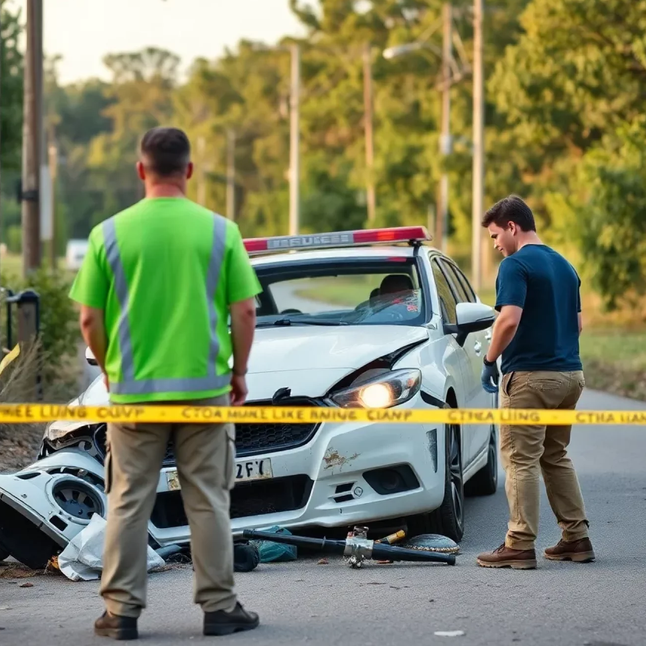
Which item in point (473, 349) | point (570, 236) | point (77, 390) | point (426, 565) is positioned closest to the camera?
point (426, 565)

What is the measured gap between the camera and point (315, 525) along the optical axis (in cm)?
1394

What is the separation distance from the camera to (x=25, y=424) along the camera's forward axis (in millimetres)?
24179

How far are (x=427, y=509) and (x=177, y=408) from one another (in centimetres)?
392

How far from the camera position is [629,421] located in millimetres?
12150

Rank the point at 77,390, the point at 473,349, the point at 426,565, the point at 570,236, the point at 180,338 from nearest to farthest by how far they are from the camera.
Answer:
the point at 180,338 < the point at 426,565 < the point at 473,349 < the point at 77,390 < the point at 570,236

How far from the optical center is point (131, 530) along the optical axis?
1049cm

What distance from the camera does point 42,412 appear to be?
11.4m

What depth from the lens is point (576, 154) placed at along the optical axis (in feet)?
240

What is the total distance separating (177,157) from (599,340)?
3487 cm

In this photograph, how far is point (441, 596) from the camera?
40.0 ft

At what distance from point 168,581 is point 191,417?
287cm

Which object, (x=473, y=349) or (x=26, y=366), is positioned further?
(x=26, y=366)

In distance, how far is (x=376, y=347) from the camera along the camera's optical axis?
48.2 feet

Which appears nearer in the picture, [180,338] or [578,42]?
[180,338]

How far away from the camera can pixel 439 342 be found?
15.5 meters

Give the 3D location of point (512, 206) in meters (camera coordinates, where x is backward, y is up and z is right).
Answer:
(-13.66, 0.57, 0.92)

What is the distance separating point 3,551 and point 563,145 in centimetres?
6152

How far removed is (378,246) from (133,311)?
904 cm

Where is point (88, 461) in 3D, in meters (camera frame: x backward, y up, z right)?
(-14.20, -0.70, -1.19)

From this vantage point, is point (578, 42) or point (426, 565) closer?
point (426, 565)

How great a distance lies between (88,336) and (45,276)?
2269 cm

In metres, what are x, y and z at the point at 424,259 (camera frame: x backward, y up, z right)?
(-16.84, 0.38, 0.61)
